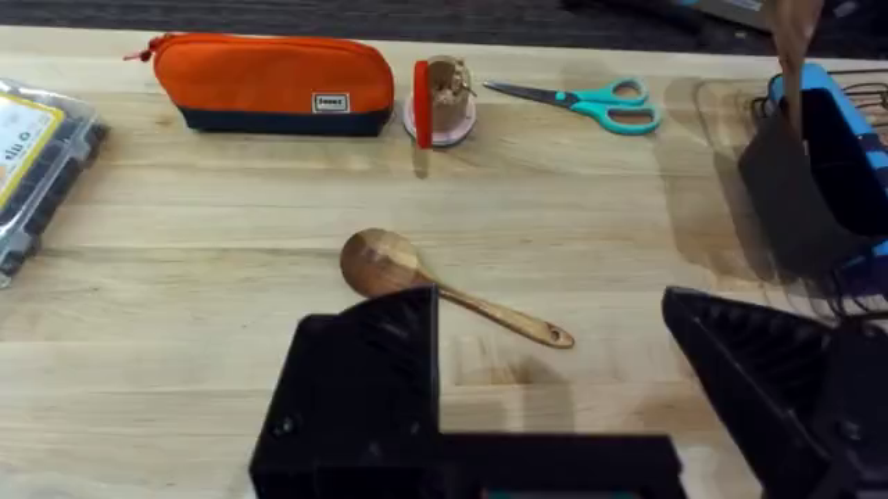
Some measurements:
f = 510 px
How far is the orange pencil pouch from me, looking through this camera in inches? Leave out the unit. -> 19.7
what depth is the spoon at
In inches, please. Leave out the unit. -> 19.6
What is the Euclidean distance between the orange pencil pouch near (x=271, y=83) and the spoon near (x=451, y=294) in inches? Leave out the unit. -> 10.8
Okay, and how long is the orange pencil pouch in inches? Leave out the unit. -> 9.1
